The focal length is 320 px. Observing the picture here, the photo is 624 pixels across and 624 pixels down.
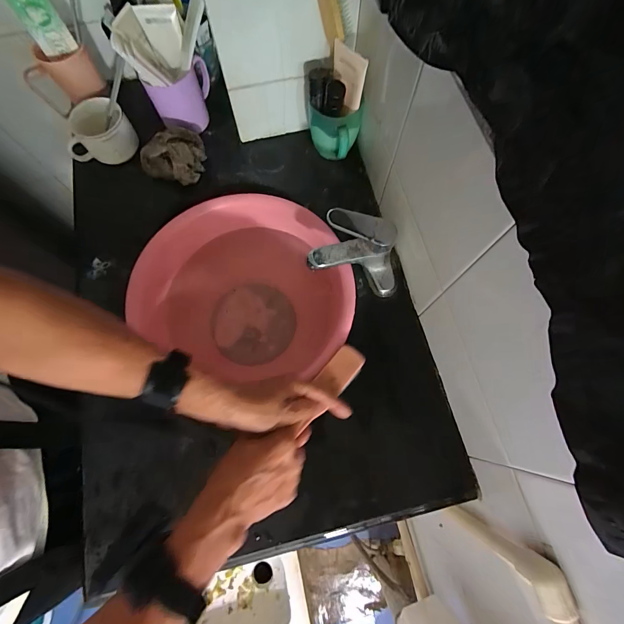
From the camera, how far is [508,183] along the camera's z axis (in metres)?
0.197

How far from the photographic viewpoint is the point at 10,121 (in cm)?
65.6

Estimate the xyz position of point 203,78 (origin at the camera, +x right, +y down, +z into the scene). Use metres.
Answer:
(-0.194, -0.419, 0.578)

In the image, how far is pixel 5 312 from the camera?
0.256m

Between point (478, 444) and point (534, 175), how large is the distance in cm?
34.5

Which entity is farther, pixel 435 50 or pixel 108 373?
pixel 108 373

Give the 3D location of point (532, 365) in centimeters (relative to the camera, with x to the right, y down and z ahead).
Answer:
(27.2, 6.5, 39.7)

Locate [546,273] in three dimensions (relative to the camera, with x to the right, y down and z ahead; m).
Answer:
(0.133, -0.022, 0.183)

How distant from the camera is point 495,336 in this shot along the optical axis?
0.425 meters

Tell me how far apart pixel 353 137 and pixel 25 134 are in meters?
0.700

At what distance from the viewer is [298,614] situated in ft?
3.415

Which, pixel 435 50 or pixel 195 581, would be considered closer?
pixel 435 50

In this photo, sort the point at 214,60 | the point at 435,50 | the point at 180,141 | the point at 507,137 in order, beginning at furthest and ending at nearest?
the point at 214,60 → the point at 180,141 → the point at 435,50 → the point at 507,137

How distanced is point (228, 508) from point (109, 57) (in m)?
0.797

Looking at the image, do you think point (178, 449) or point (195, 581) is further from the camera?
point (178, 449)

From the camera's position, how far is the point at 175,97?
52.3cm

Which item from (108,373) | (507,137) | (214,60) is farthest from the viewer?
(214,60)

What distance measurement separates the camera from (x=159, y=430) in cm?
43.2

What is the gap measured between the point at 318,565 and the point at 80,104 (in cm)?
132.5

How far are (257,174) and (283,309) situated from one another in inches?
9.56

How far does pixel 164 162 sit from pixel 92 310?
0.336m

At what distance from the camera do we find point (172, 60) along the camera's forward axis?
20.84 inches

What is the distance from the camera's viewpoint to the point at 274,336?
58.2 centimetres
